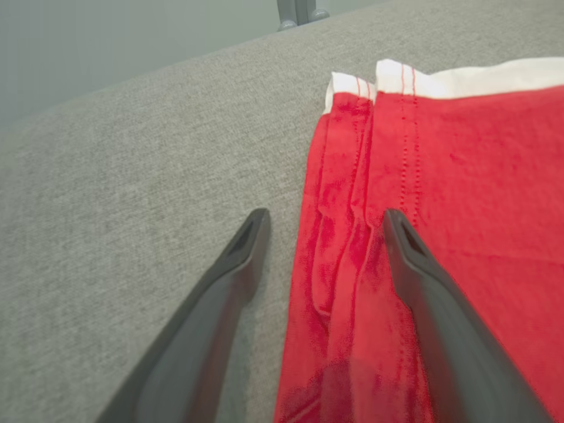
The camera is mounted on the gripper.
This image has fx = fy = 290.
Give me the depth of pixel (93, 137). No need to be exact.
16 cm
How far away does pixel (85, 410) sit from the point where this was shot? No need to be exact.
9 cm
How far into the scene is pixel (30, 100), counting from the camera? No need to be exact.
45 cm
